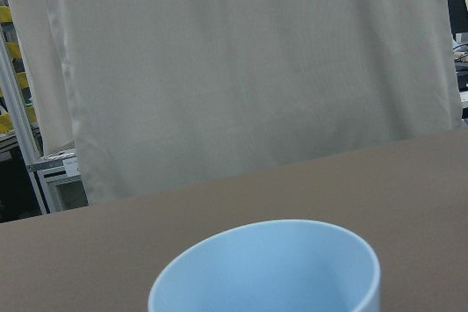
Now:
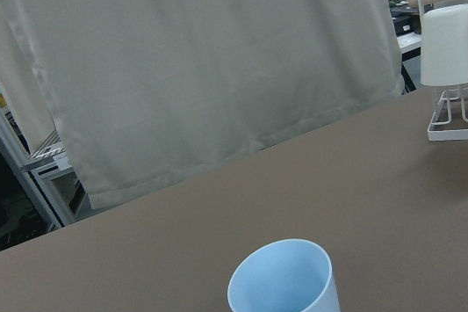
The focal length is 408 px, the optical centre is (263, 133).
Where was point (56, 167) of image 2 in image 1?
[64, 172]
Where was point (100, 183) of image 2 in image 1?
[106, 197]
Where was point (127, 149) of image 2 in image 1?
[141, 166]
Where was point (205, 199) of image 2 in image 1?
[199, 208]
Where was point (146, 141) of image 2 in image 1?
[163, 161]
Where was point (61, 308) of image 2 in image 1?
out of view
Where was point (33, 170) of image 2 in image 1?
[40, 172]
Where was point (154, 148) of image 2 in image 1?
[170, 169]
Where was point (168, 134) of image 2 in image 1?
[188, 156]
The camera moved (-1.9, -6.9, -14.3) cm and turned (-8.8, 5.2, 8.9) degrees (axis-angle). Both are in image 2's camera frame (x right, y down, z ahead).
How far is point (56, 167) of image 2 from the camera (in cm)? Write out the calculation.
In image 1: (64, 172)
Lens distortion: small
Without the rotation = (64, 172) rotated by (8.8, -5.2, -8.9) degrees = (22, 144)
Disparity in x = 22 - 56 = -34 px
Pixels from centre = 22 - 263 = -241 px
Depth = (focal length · move right - pixels from centre · move ahead) / disparity = (408 · (-1.9) - (-241) · (-14.3)) / (-34) = (-775.2 - 3446.3) / (-34) = -4221.5 / (-34) = 124.2 cm
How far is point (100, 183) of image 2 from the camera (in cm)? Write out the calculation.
In image 1: (106, 197)
Lens distortion: small
Without the rotation = (106, 197) rotated by (8.8, -5.2, -8.9) degrees = (72, 162)
Disparity in x = 72 - 100 = -28 px
Pixels from centre = 72 - 263 = -191 px
Depth = (focal length · move right - pixels from centre · move ahead) / disparity = (408 · (-1.9) - (-191) · (-14.3)) / (-28) = (-775.2 - 2731.3) / (-28) = -3506.5 / (-28) = 125.2 cm
